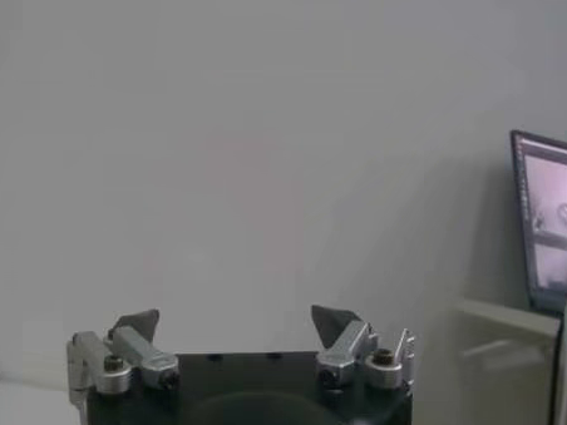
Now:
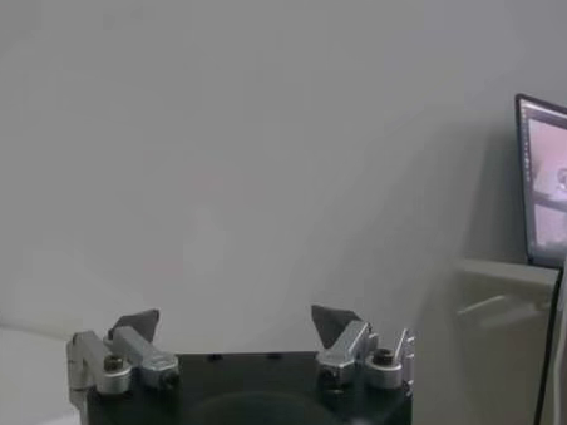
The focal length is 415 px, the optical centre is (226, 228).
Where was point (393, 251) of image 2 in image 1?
[393, 292]
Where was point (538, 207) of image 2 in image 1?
[538, 246]
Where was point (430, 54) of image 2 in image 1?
[423, 94]
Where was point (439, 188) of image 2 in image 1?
[438, 227]
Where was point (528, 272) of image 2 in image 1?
[530, 319]
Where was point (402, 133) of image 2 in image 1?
[397, 173]
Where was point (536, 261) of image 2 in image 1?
[537, 304]
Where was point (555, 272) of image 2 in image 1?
[556, 322]
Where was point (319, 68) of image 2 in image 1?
[311, 112]
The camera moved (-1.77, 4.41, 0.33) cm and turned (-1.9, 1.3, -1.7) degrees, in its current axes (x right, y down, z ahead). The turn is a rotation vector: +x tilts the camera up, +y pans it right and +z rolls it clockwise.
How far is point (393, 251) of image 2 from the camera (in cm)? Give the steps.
Same point in image 1: (393, 292)
Lens distortion: small
Without the rotation = (393, 292) rotated by (1.9, -1.3, 1.7) degrees = (380, 282)
Parallax in y = 282 - 251 = 31 px
Pixels from centre = 282 - 228 = 54 px
Depth = (focal length * move down - pixels from centre * move ahead) / parallax = (415 * 4.41 - 54 * 0.33) / 31 = (1830.15 - 17.82) / 31 = 1812.33 / 31 = 58.5 cm
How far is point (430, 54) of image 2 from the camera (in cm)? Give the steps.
Same point in image 1: (423, 94)
Lens distortion: small
Without the rotation = (423, 94) rotated by (1.9, -1.3, 1.7) degrees = (418, 86)
Parallax in y = 86 - 54 = 32 px
Pixels from centre = 86 - 228 = -142 px
Depth = (focal length * move down - pixels from centre * move ahead) / parallax = (415 * 4.41 - (-142) * 0.33) / 32 = (1830.15 - (-46.86)) / 32 = 1877.01 / 32 = 58.7 cm
